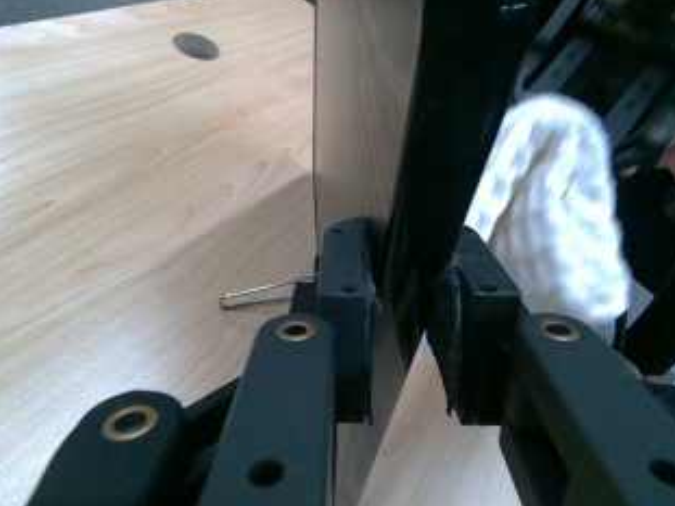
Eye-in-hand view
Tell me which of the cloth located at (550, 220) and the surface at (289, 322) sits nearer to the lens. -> surface at (289, 322)
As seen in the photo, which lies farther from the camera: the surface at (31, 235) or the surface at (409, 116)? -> surface at (31, 235)
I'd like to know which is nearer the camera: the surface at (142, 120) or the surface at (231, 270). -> surface at (231, 270)
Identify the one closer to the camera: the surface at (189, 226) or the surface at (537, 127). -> surface at (537, 127)
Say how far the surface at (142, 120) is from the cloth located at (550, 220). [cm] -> 37
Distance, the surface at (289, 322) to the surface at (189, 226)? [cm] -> 30
